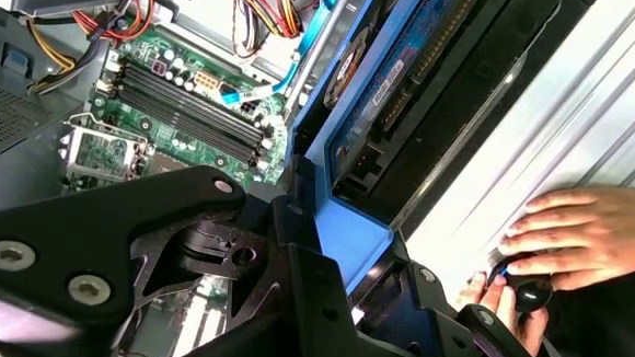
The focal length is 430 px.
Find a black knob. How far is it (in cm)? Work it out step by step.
Pixel: (533, 288)
Endpoints: (501, 260), (545, 304)
Apparent size = sqrt((545 - 501)**2 + (304 - 260)**2) = 62 px
True size ~ 6.3 cm
Distance from the camera = focal length * true size / apparent size = 430 * 6.3 / 62 = 43.7 cm
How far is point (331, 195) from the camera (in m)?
0.137
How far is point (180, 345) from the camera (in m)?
0.431
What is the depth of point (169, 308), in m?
0.459
